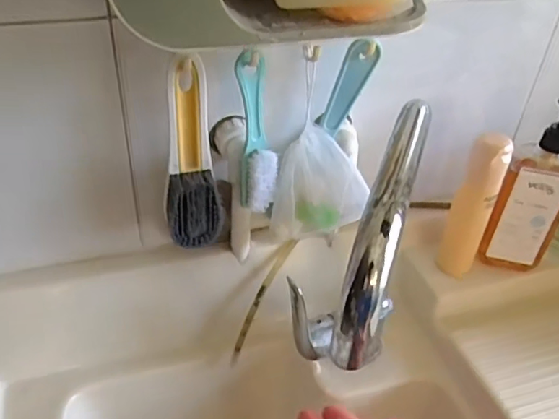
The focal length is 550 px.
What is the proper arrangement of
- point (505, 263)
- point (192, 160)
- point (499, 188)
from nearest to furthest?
point (192, 160) < point (499, 188) < point (505, 263)

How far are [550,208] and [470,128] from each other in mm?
129

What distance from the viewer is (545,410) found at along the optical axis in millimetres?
643

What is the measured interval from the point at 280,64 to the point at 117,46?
144 mm

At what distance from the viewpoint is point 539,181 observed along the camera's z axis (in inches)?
22.63

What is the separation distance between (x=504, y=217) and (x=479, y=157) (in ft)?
0.32

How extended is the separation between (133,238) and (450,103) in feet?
1.30

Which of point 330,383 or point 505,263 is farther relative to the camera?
point 505,263

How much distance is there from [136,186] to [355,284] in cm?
31.6

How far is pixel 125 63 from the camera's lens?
462mm

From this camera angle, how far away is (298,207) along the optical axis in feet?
1.81

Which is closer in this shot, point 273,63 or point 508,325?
point 273,63

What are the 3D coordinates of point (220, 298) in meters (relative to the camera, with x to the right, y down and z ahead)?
(-0.066, 0.100, 0.620)

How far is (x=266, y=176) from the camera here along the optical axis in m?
0.51

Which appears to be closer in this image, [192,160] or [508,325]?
[192,160]

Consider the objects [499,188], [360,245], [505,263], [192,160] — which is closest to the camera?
[360,245]

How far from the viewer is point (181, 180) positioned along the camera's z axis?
1.612 ft

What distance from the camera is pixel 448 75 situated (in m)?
0.65

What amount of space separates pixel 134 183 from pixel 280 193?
0.14m

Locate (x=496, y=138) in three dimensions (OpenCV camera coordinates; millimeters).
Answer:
(209, -69, 534)

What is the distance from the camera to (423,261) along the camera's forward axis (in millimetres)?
683

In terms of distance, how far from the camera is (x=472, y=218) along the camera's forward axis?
23.35 inches

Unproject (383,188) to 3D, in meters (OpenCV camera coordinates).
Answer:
(0.059, -0.012, 0.314)
